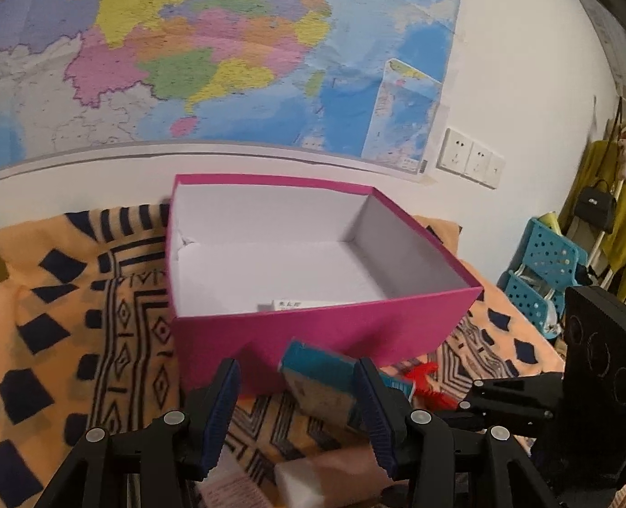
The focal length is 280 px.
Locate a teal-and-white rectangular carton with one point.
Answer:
(317, 376)

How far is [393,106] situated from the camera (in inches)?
15.96

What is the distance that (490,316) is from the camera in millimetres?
405

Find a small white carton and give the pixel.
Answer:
(291, 305)

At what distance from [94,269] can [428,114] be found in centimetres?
59.9

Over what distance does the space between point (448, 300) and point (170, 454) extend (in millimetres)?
245

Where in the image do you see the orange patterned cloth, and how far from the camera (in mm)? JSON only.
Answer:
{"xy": [69, 336], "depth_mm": 197}

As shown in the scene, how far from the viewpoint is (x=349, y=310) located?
0.588 feet

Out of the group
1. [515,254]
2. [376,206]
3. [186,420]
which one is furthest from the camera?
[515,254]

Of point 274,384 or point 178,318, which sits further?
point 274,384

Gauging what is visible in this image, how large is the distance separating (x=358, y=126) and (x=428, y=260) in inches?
9.19

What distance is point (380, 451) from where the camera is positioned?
0.069 metres

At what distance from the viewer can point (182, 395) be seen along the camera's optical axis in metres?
0.191

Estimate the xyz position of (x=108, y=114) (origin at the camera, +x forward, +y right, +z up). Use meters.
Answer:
(0.258, -0.255, 0.193)

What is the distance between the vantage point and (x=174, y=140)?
0.318m

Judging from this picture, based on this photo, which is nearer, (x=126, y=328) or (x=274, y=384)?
(x=274, y=384)

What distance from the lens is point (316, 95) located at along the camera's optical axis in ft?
1.173

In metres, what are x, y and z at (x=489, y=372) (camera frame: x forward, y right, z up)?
(0.288, 0.233, -0.144)

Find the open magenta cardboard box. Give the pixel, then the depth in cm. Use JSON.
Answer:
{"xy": [317, 332], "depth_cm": 18.1}

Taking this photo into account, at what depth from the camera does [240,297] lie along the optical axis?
1.000ft

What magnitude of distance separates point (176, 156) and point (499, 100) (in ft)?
2.154
